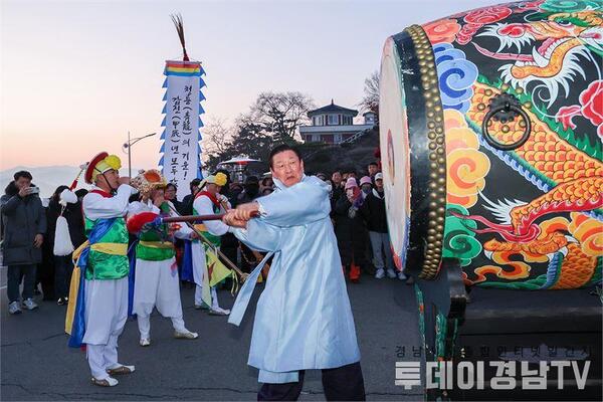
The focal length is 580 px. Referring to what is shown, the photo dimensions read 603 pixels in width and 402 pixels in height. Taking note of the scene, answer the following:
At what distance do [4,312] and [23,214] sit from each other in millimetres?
1171

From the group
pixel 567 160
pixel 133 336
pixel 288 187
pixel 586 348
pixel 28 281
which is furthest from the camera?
pixel 28 281

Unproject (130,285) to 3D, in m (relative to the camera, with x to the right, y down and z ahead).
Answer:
(-1.54, 0.76, 5.21)

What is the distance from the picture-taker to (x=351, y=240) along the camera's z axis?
28.2 feet

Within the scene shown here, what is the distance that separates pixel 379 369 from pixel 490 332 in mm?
1299

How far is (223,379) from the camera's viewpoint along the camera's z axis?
4191mm

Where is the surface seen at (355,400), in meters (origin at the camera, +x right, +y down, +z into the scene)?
(0.26, 0.95, 2.76)

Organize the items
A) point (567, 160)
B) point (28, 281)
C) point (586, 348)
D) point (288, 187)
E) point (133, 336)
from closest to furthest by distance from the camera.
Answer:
point (567, 160) → point (288, 187) → point (586, 348) → point (133, 336) → point (28, 281)

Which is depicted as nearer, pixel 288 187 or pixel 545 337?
pixel 288 187

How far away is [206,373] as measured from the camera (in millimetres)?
4367

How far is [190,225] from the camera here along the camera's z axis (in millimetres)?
5465

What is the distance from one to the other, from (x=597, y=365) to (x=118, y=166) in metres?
3.44

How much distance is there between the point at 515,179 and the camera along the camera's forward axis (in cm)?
235

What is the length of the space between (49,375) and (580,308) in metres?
3.76

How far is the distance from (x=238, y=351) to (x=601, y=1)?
12.0ft

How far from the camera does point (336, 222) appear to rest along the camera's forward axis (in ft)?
28.4

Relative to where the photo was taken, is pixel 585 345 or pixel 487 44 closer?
pixel 487 44

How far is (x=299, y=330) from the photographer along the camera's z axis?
2656 millimetres

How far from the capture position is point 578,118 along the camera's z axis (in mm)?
2318

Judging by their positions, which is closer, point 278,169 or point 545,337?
point 278,169

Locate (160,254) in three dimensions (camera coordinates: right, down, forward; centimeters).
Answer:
(-130, 50, 535)

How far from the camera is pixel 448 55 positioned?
2.48m

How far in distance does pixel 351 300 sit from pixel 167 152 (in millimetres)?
5308
